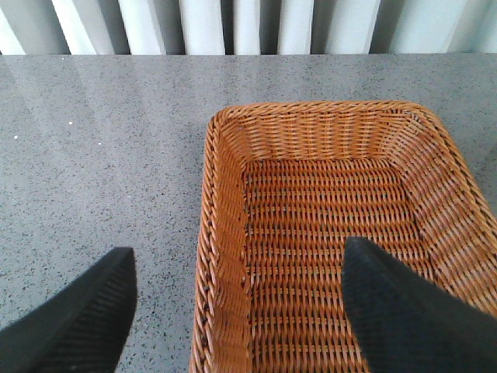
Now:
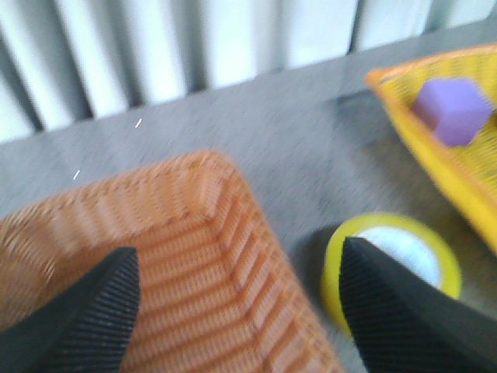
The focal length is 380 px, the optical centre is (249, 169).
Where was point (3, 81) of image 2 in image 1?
out of view
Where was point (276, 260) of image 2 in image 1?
[483, 219]
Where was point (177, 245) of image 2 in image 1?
[356, 181]
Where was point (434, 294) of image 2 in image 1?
on the gripper
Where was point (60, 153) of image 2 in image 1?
[250, 75]
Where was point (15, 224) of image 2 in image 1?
[231, 117]
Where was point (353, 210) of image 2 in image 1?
out of view
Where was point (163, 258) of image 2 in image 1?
[342, 188]
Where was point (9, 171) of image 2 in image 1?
[206, 79]
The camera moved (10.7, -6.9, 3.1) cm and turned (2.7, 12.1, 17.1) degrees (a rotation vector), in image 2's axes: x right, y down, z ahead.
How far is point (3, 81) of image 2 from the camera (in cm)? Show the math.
In image 1: out of view, so can't triangulate
Depth by eye ≈ 51.3 cm
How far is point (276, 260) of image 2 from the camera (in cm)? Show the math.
In image 1: (483, 219)
Lens distortion: small
Without the rotation = (483, 219) rotated by (-2.7, -12.1, -17.1) degrees = (391, 178)
Disparity in x = 391 - 276 = 115 px
Pixels from centre = 391 - 249 = 142 px
Depth = (focal length × move right - pixels from centre × move ahead) / disparity = (380 × 10.7 - 142 × 3.1) / 115 = (4066 - 440.2) / 115 = 3625.8 / 115 = 31.5 cm
